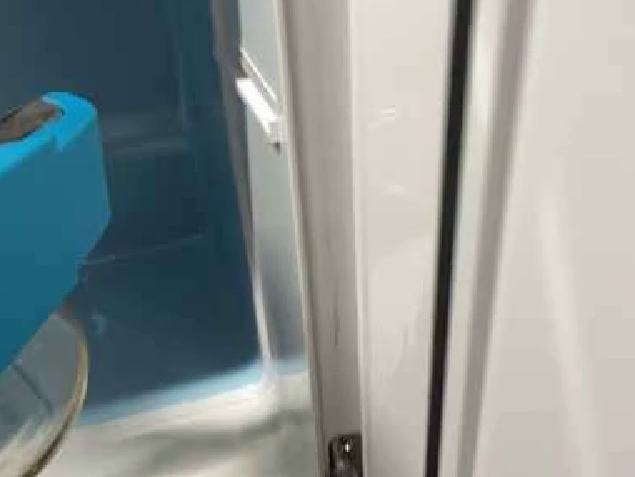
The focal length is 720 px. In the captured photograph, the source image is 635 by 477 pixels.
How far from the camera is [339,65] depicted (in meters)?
0.173

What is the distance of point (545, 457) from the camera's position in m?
0.174

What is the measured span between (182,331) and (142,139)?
0.105m

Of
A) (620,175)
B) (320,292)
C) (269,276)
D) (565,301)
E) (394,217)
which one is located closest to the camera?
(620,175)

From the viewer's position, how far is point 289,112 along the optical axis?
17.9 cm

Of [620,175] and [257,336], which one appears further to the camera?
[257,336]

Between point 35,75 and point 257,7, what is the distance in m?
0.210

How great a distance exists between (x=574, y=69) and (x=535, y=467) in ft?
0.324

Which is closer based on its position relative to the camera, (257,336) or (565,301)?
(565,301)

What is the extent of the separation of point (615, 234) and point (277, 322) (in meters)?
0.149

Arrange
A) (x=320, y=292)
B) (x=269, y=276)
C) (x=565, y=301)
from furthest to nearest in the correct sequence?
(x=269, y=276) > (x=320, y=292) > (x=565, y=301)

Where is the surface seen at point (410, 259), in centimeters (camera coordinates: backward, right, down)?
(-17.7, 2.3, 0.5)

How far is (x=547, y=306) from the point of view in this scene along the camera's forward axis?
0.154 meters

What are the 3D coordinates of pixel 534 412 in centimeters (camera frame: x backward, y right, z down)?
(-17.1, 5.0, 4.1)

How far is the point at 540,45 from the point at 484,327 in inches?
2.63

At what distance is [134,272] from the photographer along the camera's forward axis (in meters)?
0.401

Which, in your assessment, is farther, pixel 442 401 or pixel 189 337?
pixel 189 337

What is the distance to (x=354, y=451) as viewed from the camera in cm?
24.6

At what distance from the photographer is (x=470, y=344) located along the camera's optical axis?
0.561 ft

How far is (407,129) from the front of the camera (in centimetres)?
16.0

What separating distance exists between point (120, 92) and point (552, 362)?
0.275m

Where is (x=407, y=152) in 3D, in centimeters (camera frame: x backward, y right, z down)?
(-16.3, 2.0, -1.9)

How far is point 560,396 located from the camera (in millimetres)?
162
